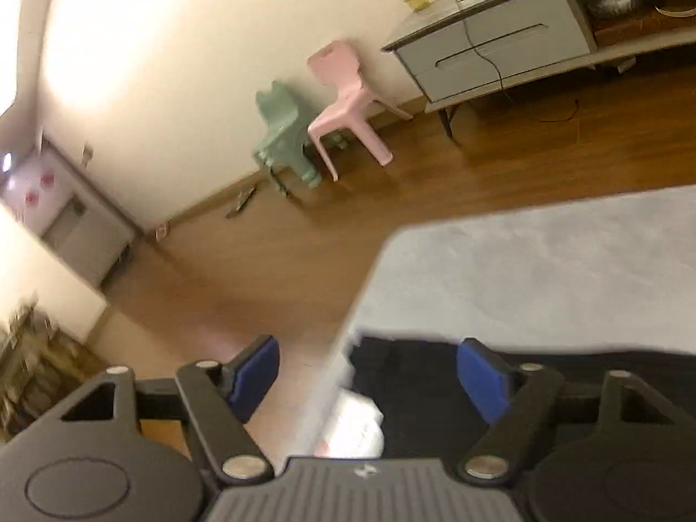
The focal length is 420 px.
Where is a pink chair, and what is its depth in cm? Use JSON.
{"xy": [348, 99], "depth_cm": 182.6}
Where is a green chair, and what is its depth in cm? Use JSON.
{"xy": [279, 130], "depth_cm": 211.2}
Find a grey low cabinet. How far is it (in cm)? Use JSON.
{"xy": [528, 28], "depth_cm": 102.7}
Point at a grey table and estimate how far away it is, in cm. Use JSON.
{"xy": [610, 264], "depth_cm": 27.5}
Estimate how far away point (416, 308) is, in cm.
38.6
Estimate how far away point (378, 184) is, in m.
1.694
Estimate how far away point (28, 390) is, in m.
2.679
